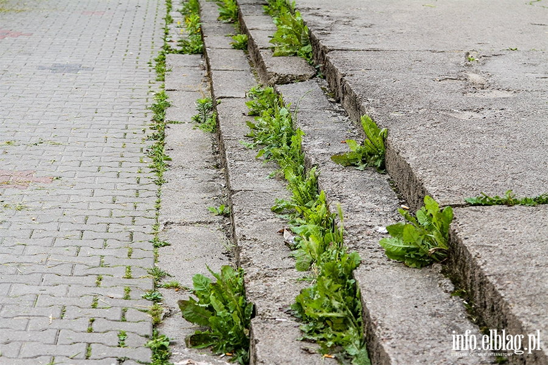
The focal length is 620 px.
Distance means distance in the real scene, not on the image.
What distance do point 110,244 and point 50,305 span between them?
2.30 ft

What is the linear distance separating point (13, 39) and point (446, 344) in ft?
27.1

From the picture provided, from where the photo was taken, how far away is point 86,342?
2633 mm

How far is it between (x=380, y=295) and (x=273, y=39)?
439 cm

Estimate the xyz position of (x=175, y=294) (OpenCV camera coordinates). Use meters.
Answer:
(-0.50, 0.56, 3.09)

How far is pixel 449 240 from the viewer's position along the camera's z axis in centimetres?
247

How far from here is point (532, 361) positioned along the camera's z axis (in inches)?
70.1

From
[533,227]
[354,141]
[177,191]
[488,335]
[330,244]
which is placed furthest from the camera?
[177,191]

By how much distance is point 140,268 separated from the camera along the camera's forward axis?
3307 mm

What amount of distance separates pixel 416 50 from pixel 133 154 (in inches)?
98.5

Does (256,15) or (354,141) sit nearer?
(354,141)

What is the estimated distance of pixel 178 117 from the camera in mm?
5840

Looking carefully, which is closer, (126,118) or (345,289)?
(345,289)

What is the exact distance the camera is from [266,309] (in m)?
2.56

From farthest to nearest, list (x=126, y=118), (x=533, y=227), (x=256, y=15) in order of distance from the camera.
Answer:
1. (x=256, y=15)
2. (x=126, y=118)
3. (x=533, y=227)

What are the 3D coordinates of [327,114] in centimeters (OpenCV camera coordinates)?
(38, -49, 439)

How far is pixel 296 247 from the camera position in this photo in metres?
3.05

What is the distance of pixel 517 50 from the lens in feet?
17.4

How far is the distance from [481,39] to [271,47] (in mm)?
2025

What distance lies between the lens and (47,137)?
5223 millimetres

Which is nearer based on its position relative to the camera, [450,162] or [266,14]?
[450,162]

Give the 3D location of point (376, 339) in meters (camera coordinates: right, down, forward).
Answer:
(0.35, 0.54, 2.11)

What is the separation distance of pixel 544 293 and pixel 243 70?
488 cm
